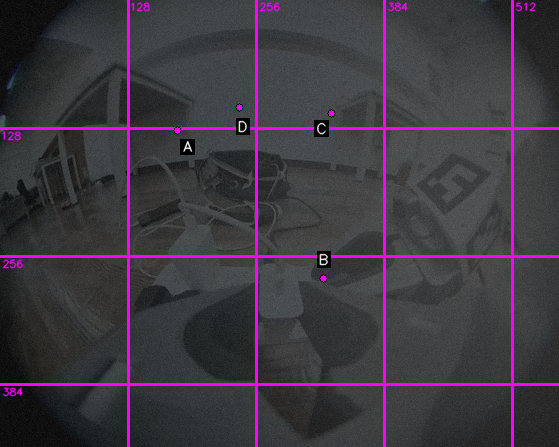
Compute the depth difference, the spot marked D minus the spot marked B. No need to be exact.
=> 92 centimetres
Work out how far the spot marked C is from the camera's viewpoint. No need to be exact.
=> 117 centimetres
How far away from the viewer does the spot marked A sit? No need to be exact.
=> 108 centimetres
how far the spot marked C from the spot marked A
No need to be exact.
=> 173 centimetres
